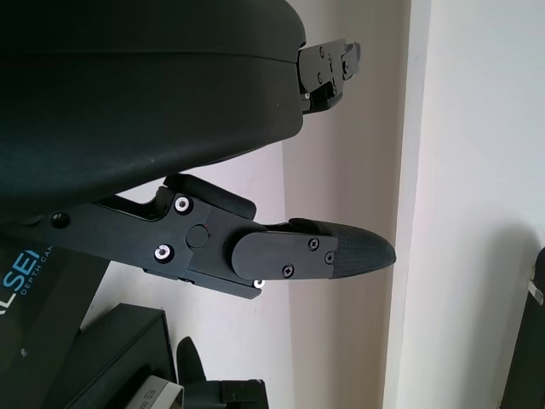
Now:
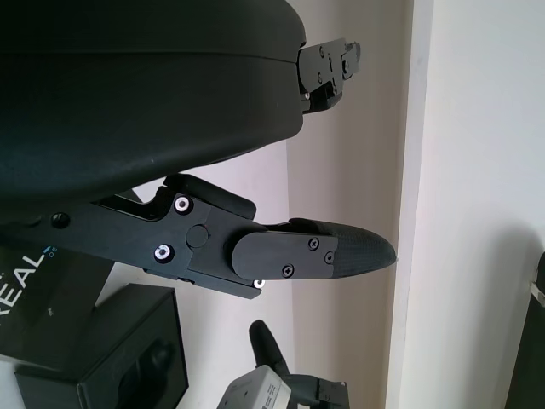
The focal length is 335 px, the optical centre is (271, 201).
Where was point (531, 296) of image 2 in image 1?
[529, 293]
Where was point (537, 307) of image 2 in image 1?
[534, 304]
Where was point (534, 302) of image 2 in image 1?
[531, 300]
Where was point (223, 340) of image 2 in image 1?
[218, 349]
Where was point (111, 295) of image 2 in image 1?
[96, 318]
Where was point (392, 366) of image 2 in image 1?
[390, 366]
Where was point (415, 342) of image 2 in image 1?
[412, 340]
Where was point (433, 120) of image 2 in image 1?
[431, 119]
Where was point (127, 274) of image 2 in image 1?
[114, 293]
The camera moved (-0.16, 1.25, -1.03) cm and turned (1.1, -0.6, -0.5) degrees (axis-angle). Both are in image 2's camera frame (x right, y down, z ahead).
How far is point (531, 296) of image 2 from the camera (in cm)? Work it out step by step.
Same point in image 1: (529, 293)
Lens distortion: small
Corrected for the turn = (529, 293) rotated by (-1.1, 0.6, 0.5) degrees = (535, 303)
Parallax in y = 303 - 296 = 7 px, too small to triangulate
Depth ≈ 66.0 cm
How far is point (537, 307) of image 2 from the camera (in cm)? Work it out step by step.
Same point in image 1: (534, 304)
Lens distortion: small
Corrected for the turn = (534, 304) rotated by (-1.1, 0.6, 0.5) degrees = (540, 314)
Parallax in y = 314 - 307 = 7 px, too small to triangulate
Depth ≈ 64.7 cm
